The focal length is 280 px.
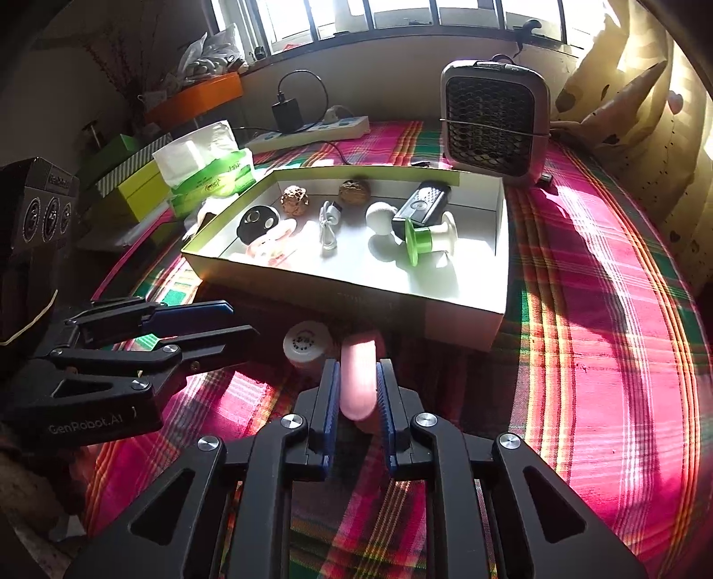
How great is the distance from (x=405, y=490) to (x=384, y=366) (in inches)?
2.39

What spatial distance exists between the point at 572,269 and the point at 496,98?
0.555 ft

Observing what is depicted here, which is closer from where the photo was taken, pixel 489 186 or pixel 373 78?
pixel 489 186

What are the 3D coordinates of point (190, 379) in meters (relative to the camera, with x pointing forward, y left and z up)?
(0.160, 0.113, -0.056)

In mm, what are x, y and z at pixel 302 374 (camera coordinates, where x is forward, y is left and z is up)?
(149, 29, -43)

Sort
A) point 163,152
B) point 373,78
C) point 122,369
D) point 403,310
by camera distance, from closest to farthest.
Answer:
point 122,369, point 403,310, point 163,152, point 373,78

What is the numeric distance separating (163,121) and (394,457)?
78.9cm

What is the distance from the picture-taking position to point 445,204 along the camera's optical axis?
206 mm

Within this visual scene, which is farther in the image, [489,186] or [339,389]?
[489,186]

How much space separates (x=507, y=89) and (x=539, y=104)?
1.28 inches

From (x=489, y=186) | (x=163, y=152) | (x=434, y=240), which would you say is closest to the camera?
(x=434, y=240)

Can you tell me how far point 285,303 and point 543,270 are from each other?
0.186 metres

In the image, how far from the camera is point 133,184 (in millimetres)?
383

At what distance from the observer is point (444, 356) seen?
0.142 meters

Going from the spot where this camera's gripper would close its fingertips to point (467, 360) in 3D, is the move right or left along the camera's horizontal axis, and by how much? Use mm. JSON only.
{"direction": "right", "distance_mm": 60}

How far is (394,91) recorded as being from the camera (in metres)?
0.460

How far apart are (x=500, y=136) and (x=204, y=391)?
326 mm

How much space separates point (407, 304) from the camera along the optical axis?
13.2 cm

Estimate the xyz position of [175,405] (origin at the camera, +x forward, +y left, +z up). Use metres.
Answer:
(0.147, 0.121, -0.073)

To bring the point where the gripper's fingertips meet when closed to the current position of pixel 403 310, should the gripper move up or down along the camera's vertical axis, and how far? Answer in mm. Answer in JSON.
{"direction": "up", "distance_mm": 31}

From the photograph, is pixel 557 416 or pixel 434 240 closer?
pixel 557 416

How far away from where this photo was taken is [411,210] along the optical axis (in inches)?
7.65

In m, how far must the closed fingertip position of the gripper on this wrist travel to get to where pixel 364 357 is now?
0.016

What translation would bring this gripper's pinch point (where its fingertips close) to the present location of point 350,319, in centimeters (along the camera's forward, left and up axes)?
(3.6, 0.4, 2.4)

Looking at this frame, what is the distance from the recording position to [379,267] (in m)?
0.192

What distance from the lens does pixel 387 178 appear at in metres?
0.235

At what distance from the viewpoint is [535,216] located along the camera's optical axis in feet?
0.664
